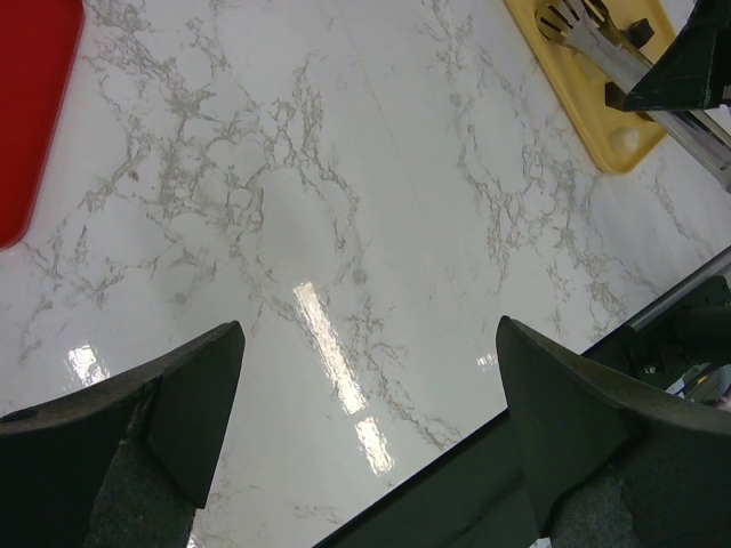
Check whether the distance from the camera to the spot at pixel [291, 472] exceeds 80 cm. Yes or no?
no
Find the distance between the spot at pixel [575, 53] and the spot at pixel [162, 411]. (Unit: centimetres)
about 54.3 cm
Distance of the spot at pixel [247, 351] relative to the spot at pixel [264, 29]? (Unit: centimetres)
about 24.8 cm
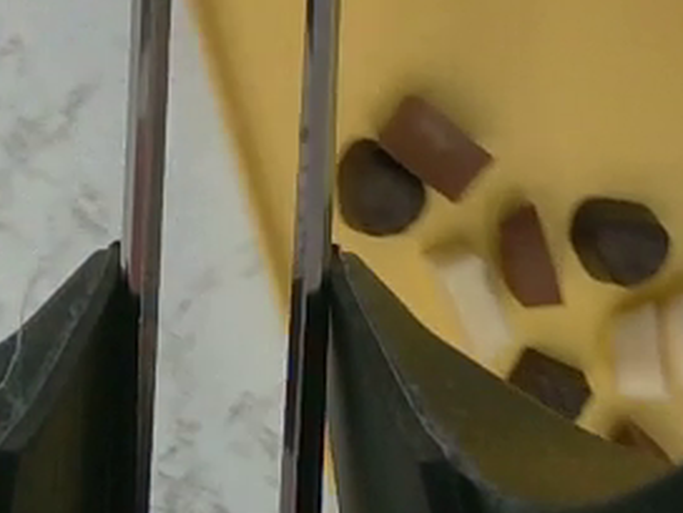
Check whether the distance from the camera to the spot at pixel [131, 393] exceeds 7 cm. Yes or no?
yes
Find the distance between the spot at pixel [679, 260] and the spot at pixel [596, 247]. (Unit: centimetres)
about 4.0 cm
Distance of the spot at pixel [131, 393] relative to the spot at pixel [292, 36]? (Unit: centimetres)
about 21.4 cm
